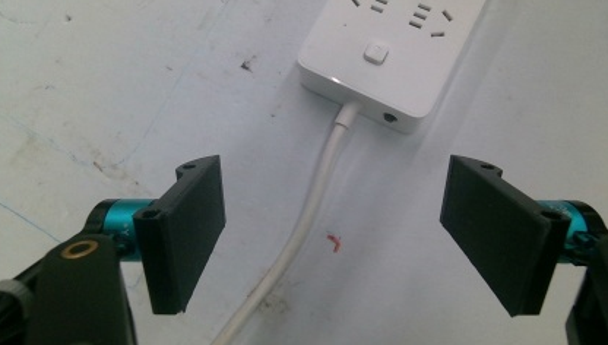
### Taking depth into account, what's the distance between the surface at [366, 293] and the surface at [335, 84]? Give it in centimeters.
12.7

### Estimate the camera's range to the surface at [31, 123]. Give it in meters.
0.236

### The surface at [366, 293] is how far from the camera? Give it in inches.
7.5

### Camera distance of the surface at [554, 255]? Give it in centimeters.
6.9

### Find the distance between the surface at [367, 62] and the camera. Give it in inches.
7.3

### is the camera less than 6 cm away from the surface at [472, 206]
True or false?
False.

